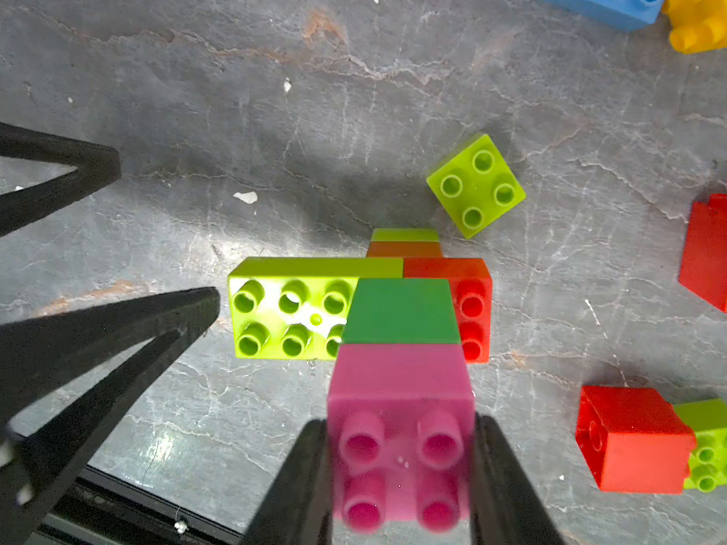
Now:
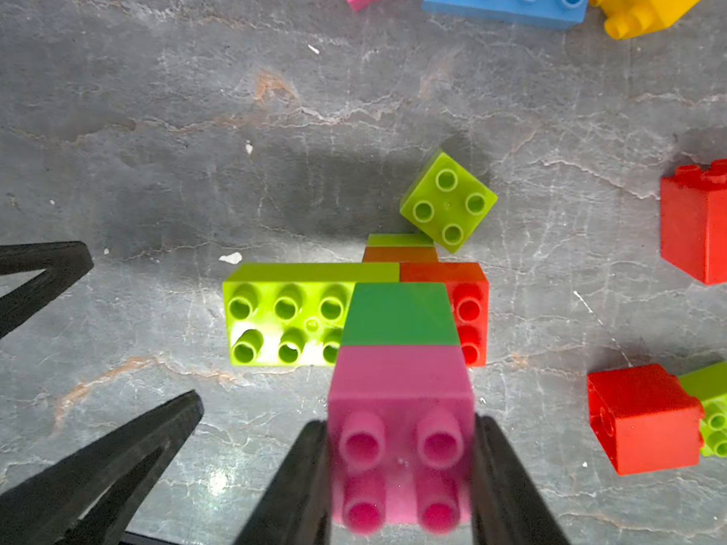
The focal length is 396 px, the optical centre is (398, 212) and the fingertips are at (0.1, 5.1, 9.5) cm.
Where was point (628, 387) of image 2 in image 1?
[622, 405]
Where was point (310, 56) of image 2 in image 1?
[368, 4]
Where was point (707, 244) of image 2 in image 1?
out of view
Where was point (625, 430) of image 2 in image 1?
[617, 446]
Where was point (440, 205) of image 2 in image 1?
[468, 185]
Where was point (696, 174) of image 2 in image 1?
out of view
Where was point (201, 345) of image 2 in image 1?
[197, 281]
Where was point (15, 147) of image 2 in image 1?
[42, 34]
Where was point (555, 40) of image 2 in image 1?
[617, 40]
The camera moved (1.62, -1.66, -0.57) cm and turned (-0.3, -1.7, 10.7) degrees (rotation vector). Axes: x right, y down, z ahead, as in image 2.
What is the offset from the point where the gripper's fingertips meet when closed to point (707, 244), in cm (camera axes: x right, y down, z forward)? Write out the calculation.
Same point in image 1: out of view, so can't triangulate
Estimated depth ≈ 16.4 cm
Right of the camera = (x - centre x) * depth / focal length = (707 - 398) * 16.4 / 396 = 12.8 cm
Down from the camera = (y - centre y) * depth / focal length = (244 - 212) * 16.4 / 396 = 1.3 cm
From the fingertips = (right, down, depth) - fingertips = (12.8, 1.3, 16.4) - (0.1, 5.1, 9.5) = (12.7, -3.8, 6.9) cm
Between the fingers? no
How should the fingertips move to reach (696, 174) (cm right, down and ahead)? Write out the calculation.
Same point in image 1: out of view, so can't triangulate
Estimated depth ≈ 17.4 cm
Right of the camera = (x - centre x) * depth / focal length = (696 - 398) * 17.4 / 396 = 13.1 cm
Down from the camera = (y - centre y) * depth / focal length = (174 - 212) * 17.4 / 396 = -1.7 cm
From the fingertips = (right, down, depth) - fingertips = (13.1, -1.7, 17.4) - (0.1, 5.1, 9.5) = (13.0, -6.8, 7.9) cm
Between the fingers? no
